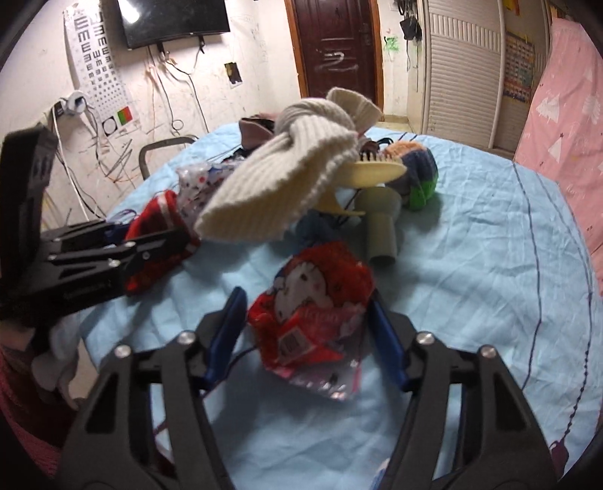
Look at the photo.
i wonder if the red crinkly snack wrapper located at [315, 305] is wider than 2 centimetres
Answer:
Yes
